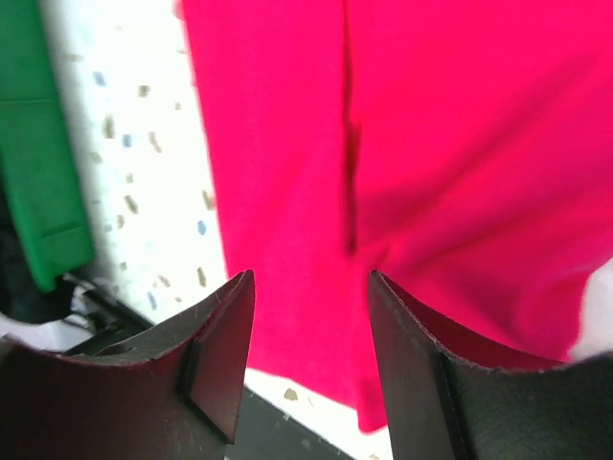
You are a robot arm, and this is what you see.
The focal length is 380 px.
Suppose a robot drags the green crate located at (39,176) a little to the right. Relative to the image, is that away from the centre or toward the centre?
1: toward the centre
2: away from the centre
1
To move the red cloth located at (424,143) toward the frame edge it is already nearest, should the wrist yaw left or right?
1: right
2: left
2
